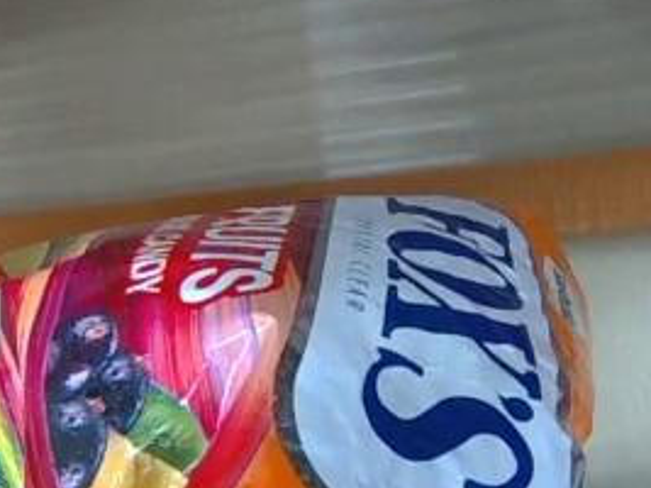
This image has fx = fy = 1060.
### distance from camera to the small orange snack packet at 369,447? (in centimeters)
10.9

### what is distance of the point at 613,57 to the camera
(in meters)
0.309

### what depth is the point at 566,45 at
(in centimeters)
31.2

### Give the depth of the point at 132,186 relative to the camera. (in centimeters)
32.2

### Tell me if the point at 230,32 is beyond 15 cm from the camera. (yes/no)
yes

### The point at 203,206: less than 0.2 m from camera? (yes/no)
no

